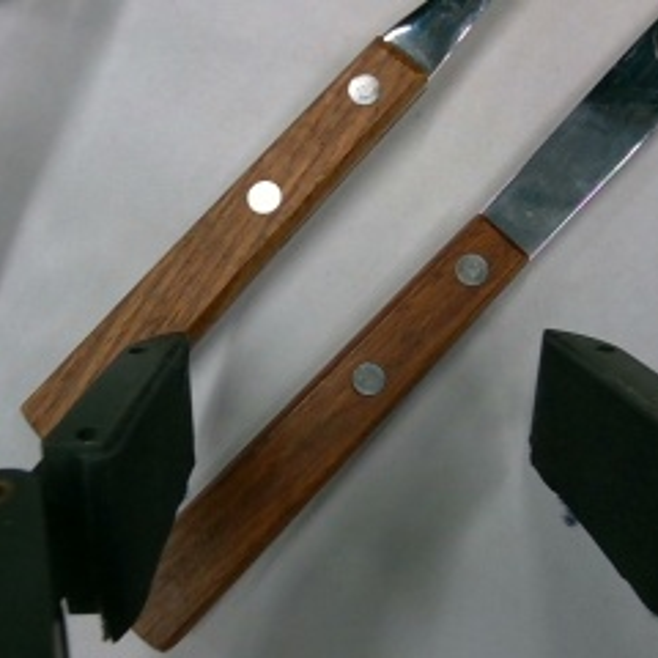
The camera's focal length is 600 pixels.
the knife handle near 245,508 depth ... 0.107 m
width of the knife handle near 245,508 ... 0.014 m
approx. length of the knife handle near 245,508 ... 0.096 m
